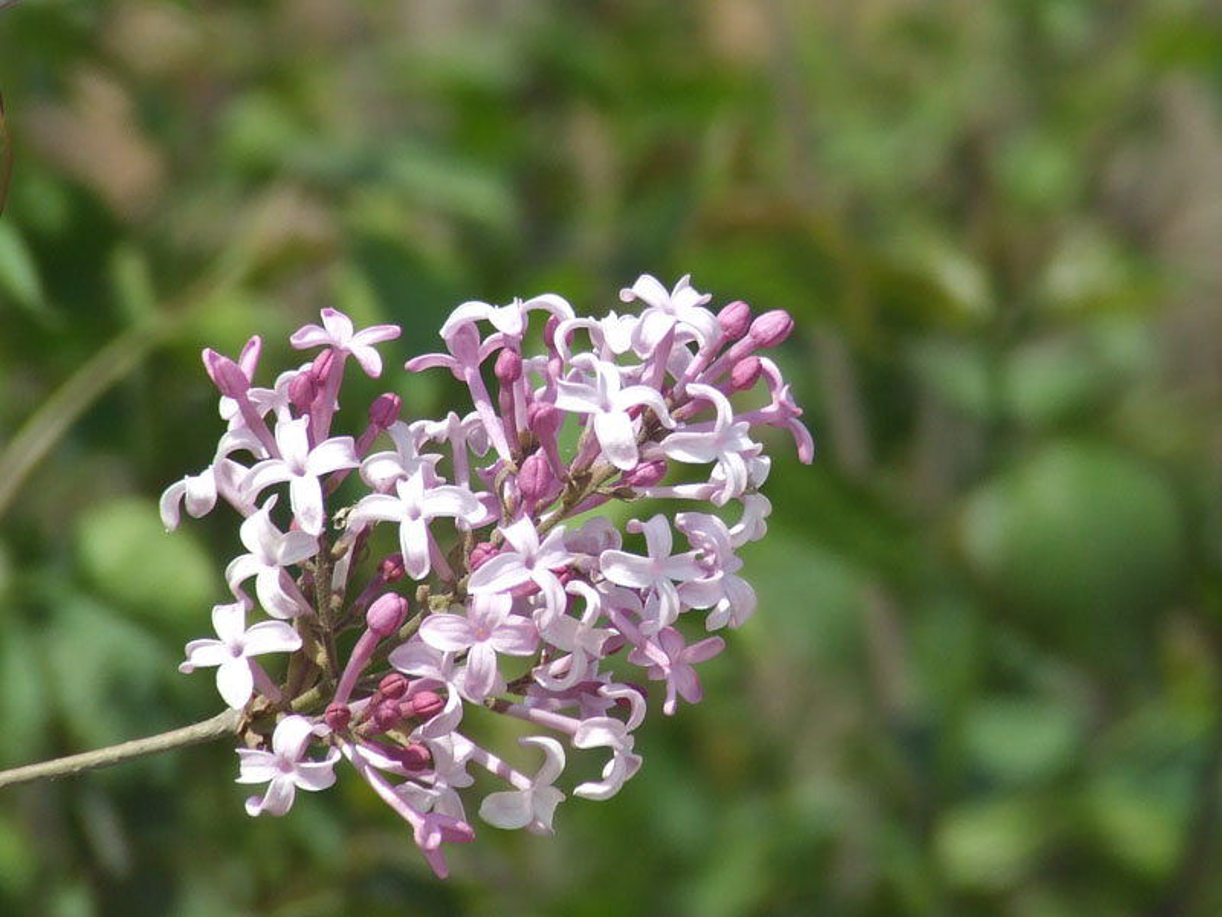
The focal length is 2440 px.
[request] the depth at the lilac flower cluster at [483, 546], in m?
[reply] around 0.265m
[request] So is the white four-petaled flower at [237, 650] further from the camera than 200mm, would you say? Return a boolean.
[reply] true
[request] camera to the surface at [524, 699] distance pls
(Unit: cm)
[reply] around 28.2cm
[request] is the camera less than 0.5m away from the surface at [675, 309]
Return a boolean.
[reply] true
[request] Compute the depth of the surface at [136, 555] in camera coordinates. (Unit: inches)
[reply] around 15.2in
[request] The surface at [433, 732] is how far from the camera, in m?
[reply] around 0.262m
